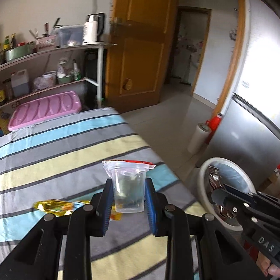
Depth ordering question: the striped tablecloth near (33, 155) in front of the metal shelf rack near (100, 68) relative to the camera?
yes

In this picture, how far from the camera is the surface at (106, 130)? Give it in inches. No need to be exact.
Maybe 13 inches.

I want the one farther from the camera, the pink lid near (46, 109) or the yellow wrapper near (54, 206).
My answer is the pink lid.

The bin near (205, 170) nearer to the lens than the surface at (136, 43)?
yes

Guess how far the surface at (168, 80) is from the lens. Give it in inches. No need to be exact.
It's 110 inches away.

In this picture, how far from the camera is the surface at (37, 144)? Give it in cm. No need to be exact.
Estimated at 24 centimeters.

